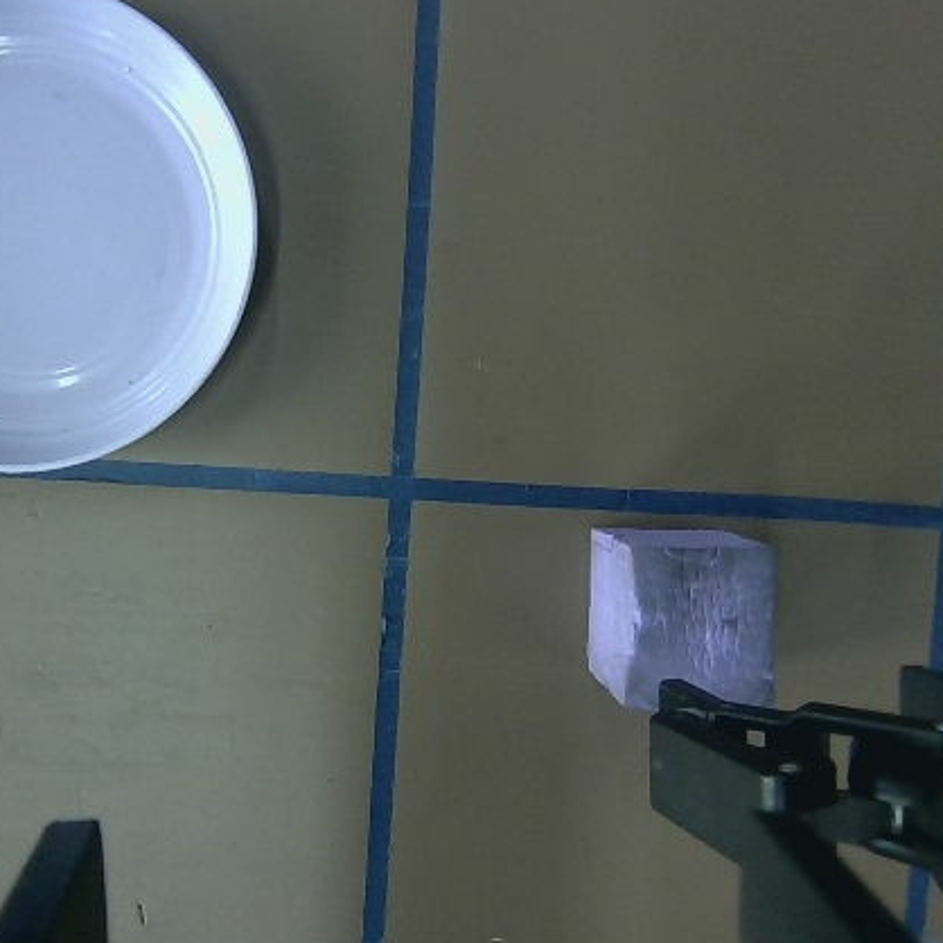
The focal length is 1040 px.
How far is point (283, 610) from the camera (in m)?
0.453
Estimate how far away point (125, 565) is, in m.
0.452
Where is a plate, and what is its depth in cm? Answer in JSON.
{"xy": [14, 204], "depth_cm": 44.2}
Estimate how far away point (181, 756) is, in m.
0.456
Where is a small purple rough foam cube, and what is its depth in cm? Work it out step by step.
Location: (680, 607)
Opposite edges: (589, 618), (772, 622)
Apparent size = sqrt((772 - 589)^2 + (622 - 618)^2) = 183 px
Real size: about 7.3 cm
Distance from the camera = focal length * real size / apparent size = 1040 * 7.3 / 183 = 41.5 cm
